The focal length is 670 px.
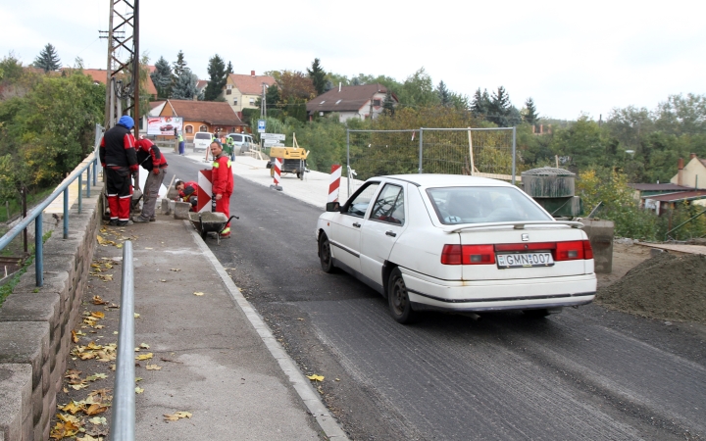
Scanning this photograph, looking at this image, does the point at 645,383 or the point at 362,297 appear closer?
the point at 645,383

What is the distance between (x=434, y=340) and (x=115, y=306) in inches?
129

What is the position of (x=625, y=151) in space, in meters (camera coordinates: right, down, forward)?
(31.44, -7.99, 77.44)

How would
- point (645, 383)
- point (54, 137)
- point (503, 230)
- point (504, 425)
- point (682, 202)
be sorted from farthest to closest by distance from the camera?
1. point (54, 137)
2. point (682, 202)
3. point (503, 230)
4. point (645, 383)
5. point (504, 425)

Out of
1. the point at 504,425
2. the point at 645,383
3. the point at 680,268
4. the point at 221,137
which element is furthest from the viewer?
the point at 221,137

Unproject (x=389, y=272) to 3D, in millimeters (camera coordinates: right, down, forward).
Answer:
(396, 566, 7227)

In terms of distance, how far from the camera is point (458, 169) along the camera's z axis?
1442 cm

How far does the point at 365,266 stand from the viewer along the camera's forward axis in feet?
25.8

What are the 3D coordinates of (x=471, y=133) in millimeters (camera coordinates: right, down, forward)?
(2486, -1826, 14102)

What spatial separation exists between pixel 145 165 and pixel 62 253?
6956 mm

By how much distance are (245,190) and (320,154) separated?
47.4m

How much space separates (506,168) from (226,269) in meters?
6.72

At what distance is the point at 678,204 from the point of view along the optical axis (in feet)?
59.4

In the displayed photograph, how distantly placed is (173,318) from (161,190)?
35.0 feet

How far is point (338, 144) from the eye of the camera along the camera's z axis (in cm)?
7744

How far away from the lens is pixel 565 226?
654cm

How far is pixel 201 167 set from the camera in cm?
3809

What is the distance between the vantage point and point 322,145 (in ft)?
240

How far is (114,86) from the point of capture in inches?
608

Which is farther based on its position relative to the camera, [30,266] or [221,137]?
[221,137]

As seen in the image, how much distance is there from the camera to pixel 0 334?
3773 millimetres

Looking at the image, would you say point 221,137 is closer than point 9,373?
No

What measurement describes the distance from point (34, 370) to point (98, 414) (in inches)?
35.5
